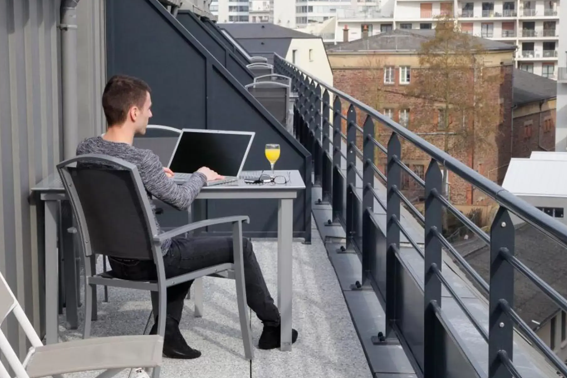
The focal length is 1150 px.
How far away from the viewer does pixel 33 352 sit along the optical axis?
4069 mm

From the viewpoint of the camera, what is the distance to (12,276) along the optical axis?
532cm

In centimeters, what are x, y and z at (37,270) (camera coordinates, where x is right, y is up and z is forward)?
(-126, -42, 584)

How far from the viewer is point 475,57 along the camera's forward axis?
70097mm

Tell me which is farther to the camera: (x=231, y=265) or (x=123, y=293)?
(x=123, y=293)

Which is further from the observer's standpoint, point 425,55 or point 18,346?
point 425,55

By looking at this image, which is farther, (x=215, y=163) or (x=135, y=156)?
(x=215, y=163)

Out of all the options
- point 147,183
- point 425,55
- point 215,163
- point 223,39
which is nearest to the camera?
point 147,183

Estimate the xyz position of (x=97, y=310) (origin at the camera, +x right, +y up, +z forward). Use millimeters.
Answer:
(-1084, -706, 6663)

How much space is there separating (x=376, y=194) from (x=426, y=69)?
62916mm

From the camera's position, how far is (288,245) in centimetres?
585

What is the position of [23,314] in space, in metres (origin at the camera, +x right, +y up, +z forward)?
(-0.98, -0.47, 4.27)

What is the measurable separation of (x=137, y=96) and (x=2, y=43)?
2.16ft

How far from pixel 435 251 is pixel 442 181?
11.4 inches

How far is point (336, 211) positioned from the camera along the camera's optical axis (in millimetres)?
9695

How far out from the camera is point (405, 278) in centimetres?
562

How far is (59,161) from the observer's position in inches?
270

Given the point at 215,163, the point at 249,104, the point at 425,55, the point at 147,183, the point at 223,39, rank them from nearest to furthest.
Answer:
the point at 147,183 < the point at 215,163 < the point at 249,104 < the point at 223,39 < the point at 425,55

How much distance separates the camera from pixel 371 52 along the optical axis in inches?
2813

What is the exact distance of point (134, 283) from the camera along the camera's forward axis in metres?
5.34

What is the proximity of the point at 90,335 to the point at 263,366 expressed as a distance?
935 millimetres

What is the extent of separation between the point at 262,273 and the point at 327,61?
176 feet

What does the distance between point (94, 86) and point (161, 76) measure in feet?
3.23
